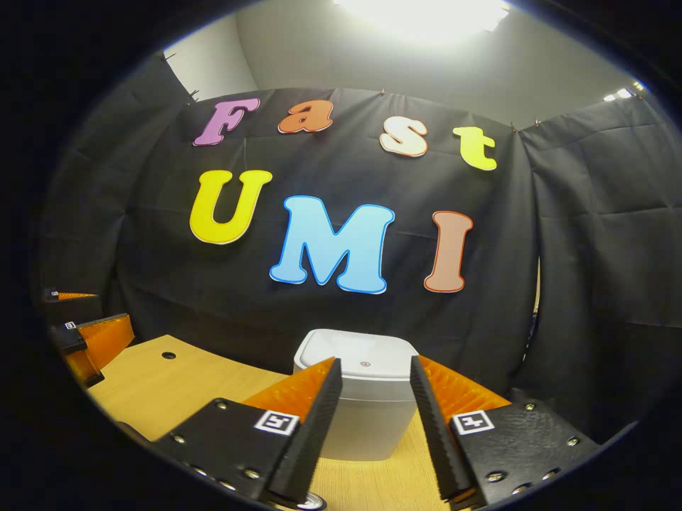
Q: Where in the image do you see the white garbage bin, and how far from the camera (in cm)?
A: (366, 397), 23.5 centimetres
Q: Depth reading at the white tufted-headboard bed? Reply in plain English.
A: I don't see any white tufted-headboard bed in this image.
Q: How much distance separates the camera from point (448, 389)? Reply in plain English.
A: Its depth is about 9.3 centimetres.
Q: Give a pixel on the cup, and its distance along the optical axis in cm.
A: I'd need a view that shows the cup, and this one doesn't.
